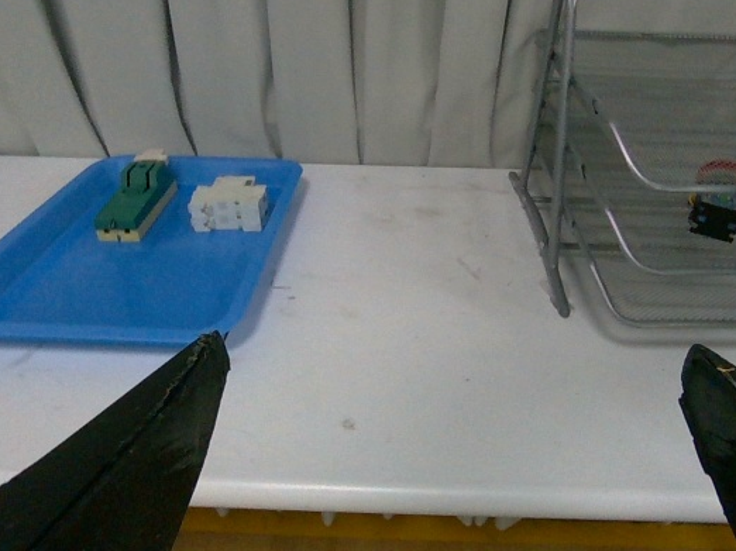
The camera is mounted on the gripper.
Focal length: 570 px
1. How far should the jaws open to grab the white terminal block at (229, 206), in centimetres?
About 8.4 cm.
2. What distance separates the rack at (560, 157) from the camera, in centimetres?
About 50.1 cm.
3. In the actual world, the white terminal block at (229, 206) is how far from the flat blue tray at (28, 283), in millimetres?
About 200 mm.
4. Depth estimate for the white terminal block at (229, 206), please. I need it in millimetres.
About 606 mm.
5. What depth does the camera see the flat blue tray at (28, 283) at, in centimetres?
About 52.8 cm.
